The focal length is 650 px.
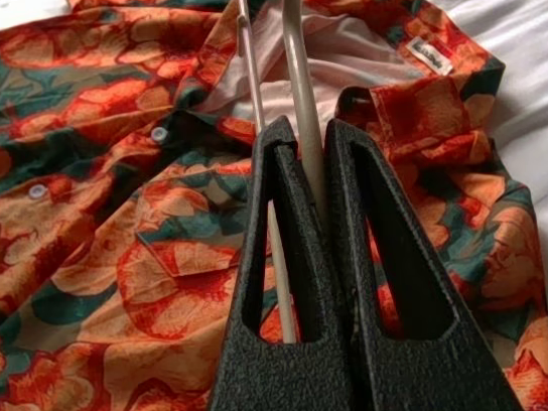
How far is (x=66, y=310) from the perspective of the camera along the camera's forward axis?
1.364 ft

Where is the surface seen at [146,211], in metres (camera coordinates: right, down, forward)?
(-0.092, 0.004, 0.466)

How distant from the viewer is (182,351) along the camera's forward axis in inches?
14.66

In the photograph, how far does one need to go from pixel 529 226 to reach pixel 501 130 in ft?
0.414

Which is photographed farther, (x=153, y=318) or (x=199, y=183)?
(x=199, y=183)

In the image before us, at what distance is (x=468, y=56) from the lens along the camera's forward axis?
1.779 feet

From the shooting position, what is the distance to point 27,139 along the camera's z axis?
51.0 centimetres

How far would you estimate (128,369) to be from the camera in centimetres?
37.2

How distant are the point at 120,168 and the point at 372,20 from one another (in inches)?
10.75

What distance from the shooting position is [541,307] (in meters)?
0.402

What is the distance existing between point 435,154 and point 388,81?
0.110m

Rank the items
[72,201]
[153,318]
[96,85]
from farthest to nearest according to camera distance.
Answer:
[96,85], [72,201], [153,318]

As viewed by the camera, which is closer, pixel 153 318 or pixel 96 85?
pixel 153 318

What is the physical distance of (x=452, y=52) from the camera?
0.558 meters

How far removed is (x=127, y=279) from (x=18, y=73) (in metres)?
0.288

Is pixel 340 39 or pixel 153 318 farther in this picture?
pixel 340 39

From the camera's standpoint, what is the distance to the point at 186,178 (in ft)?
1.625

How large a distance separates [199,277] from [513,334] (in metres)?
0.197

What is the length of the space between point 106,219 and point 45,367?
123 millimetres

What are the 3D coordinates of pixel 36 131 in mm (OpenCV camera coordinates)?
(-198, -62, 535)

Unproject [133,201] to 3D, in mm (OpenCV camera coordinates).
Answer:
(-103, -3, 473)

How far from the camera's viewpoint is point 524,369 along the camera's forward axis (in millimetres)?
372

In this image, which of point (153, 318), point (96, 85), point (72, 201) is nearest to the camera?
point (153, 318)
